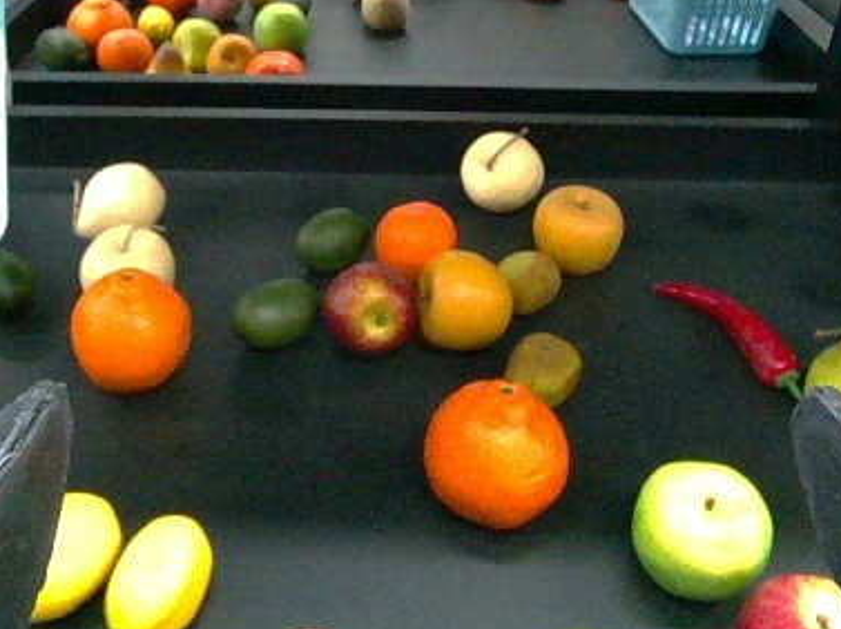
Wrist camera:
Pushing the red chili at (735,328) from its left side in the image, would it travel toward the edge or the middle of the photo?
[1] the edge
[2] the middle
[1]
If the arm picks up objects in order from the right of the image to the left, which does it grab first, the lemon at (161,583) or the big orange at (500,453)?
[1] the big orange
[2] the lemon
[1]
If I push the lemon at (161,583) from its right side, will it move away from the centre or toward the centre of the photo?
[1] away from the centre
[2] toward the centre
[1]
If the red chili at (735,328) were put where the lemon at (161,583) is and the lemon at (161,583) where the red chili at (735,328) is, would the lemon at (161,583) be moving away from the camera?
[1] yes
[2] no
[1]
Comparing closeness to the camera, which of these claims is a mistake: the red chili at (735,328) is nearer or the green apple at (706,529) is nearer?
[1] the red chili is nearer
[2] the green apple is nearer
[1]
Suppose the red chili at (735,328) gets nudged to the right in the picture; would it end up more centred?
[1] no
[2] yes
[1]
